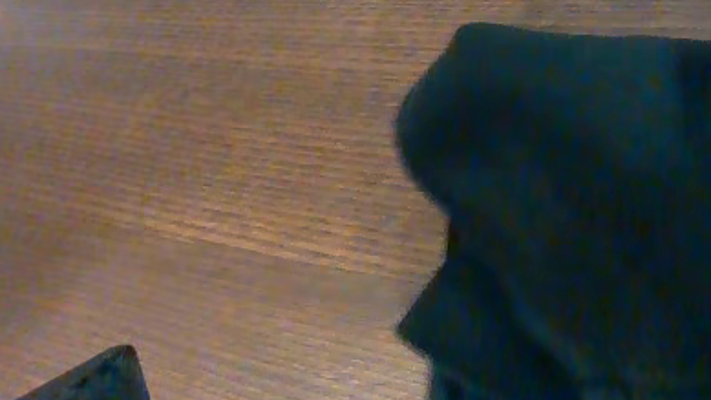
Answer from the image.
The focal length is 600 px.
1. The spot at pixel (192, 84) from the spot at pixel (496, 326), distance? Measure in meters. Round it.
0.13
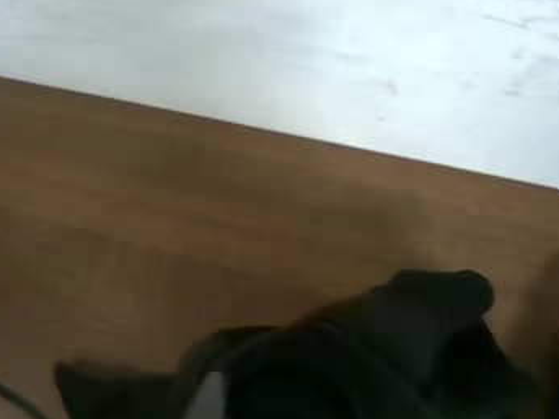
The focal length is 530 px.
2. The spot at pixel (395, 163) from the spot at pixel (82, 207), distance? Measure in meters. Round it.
0.31
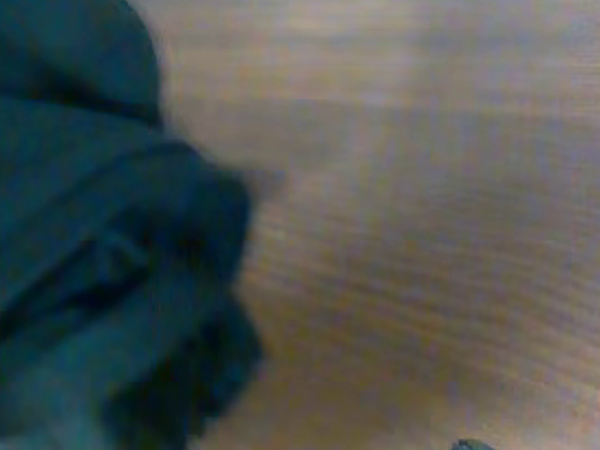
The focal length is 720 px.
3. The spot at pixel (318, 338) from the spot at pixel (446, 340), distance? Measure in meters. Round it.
0.06
